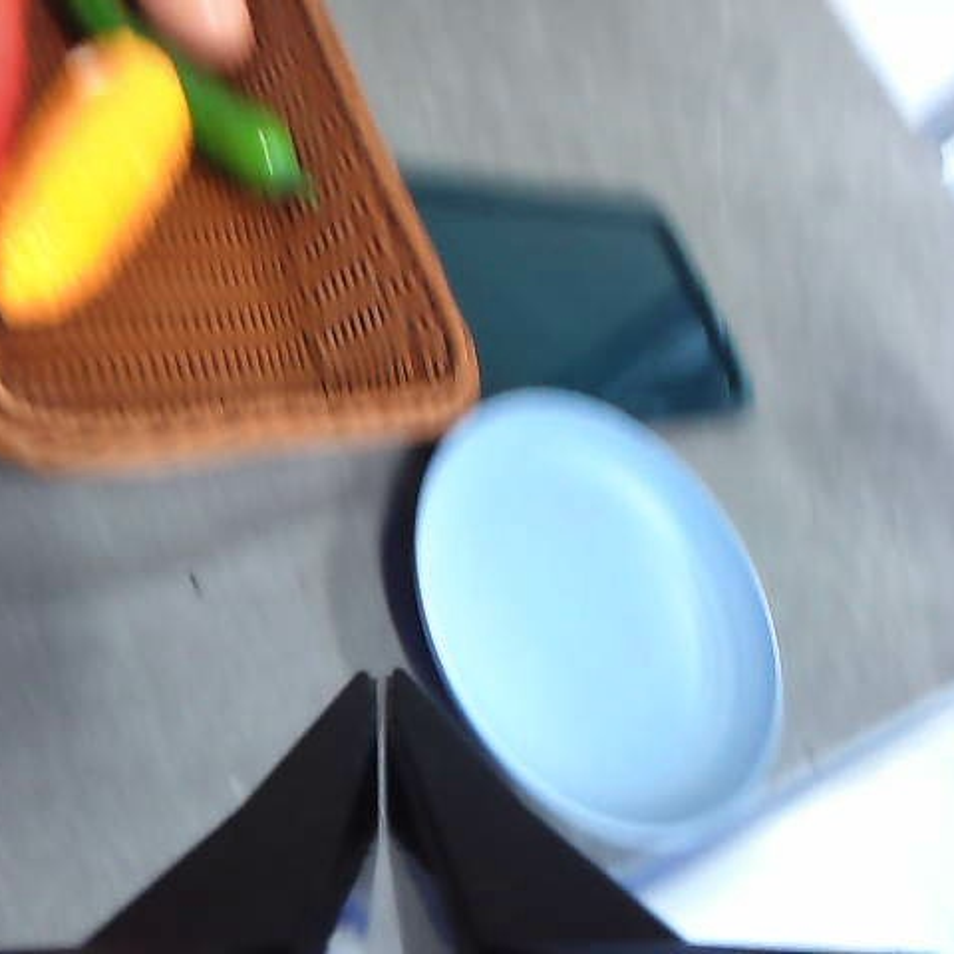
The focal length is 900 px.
distance from fingertips to the plate @ [597, 607] = 31.6cm
